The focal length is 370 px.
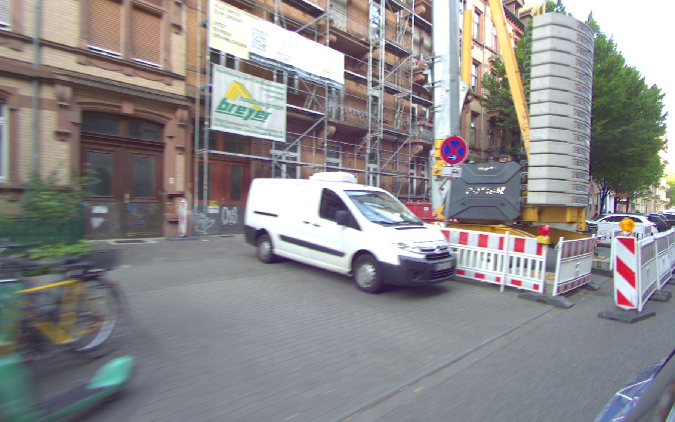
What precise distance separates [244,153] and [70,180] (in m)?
5.67

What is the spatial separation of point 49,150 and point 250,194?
18.1 ft

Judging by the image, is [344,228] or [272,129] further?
[272,129]

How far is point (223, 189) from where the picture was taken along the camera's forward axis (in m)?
13.4

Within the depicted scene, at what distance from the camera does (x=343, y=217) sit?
6.58 m

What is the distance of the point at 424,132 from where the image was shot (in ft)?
63.9

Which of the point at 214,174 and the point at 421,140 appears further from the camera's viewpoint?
the point at 421,140

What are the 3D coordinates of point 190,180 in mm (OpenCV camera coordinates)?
(-4925, -984, 12341)

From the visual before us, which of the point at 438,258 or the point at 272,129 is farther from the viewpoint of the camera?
the point at 272,129

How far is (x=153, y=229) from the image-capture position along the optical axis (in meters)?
11.7

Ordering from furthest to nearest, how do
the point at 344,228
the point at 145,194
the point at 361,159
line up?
the point at 361,159
the point at 145,194
the point at 344,228

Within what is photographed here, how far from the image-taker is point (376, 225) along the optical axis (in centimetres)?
632

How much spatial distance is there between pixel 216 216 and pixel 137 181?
2831 mm

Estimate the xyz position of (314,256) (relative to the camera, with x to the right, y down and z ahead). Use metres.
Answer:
(-0.47, 0.86, 7.36)

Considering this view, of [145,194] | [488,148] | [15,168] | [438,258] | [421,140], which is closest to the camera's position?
[438,258]

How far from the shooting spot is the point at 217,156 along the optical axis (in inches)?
517

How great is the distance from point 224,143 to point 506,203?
9.46 m

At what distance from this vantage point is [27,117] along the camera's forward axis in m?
9.26

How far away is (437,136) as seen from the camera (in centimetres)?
1076

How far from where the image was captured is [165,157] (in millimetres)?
11735

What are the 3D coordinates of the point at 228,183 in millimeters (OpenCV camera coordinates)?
(-4002, -968, 13508)

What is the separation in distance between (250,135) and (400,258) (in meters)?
8.30

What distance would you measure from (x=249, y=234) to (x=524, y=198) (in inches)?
272
